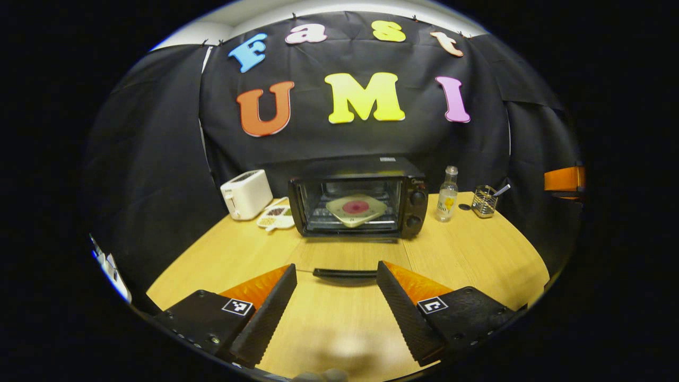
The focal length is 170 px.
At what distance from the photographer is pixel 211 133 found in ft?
2.13

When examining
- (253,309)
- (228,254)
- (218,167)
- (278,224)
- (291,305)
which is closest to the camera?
(253,309)

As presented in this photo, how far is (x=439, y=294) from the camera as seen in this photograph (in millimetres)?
76

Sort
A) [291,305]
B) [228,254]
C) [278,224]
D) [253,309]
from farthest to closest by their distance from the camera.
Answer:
[278,224] → [228,254] → [291,305] → [253,309]

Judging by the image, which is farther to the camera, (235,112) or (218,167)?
(218,167)

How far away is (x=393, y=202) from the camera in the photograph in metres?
0.43

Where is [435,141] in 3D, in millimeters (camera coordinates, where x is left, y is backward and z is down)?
(-440, -633, -266)

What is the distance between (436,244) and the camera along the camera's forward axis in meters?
0.36

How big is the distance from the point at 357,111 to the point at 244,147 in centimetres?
55.5

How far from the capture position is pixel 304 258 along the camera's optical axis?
37.9cm

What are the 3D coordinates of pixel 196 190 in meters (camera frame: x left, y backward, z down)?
(0.695, -0.620, -0.023)

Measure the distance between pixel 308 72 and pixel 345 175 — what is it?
2.086 feet

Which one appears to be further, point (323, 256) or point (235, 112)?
point (235, 112)

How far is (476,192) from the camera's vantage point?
0.45 meters

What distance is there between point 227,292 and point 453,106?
37.43 inches

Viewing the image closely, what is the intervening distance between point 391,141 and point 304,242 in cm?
55.9

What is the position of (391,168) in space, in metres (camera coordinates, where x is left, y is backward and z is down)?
(-0.135, -0.402, -0.071)

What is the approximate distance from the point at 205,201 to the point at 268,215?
45.2 cm

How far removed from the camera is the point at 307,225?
445 mm

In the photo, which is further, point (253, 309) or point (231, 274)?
point (231, 274)

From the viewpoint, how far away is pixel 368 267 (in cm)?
33.5

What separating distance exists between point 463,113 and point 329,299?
95.1 centimetres

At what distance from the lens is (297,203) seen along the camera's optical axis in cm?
41.1
